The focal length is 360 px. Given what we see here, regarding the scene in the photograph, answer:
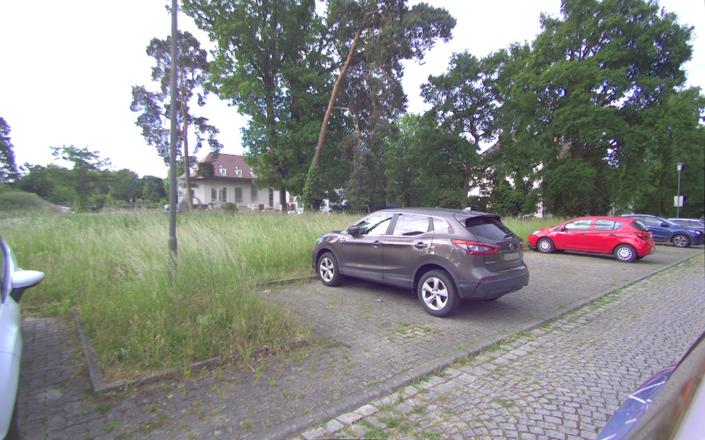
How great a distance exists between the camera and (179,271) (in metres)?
4.68

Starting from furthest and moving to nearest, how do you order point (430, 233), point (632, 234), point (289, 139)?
point (289, 139)
point (632, 234)
point (430, 233)

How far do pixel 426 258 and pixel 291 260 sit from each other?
12.5 feet

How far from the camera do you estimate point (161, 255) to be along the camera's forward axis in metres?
4.33

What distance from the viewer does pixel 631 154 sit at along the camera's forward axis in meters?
36.3

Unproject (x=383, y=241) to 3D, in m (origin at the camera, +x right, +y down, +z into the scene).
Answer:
(0.62, 0.43, 6.34)

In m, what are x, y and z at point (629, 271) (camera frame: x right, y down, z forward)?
(7.52, 1.43, 9.72)

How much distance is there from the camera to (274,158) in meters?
33.3

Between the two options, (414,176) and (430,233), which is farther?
(414,176)

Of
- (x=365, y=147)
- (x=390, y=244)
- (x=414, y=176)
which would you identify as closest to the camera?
(x=390, y=244)

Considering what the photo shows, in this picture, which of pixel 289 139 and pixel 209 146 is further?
pixel 209 146

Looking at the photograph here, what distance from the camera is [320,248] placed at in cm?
763

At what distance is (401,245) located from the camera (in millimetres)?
6058

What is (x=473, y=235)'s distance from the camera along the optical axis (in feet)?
17.2

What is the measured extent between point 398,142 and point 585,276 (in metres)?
50.4

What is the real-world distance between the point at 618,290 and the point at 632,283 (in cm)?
107

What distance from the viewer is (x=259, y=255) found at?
27.2 feet

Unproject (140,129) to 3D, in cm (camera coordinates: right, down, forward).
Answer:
(-2400, -955, 4217)

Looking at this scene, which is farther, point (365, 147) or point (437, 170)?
point (437, 170)

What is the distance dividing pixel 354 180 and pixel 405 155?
29475 millimetres

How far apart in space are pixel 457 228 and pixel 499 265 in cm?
77

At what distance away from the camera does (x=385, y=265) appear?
20.5 feet

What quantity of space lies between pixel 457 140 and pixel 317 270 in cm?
2812
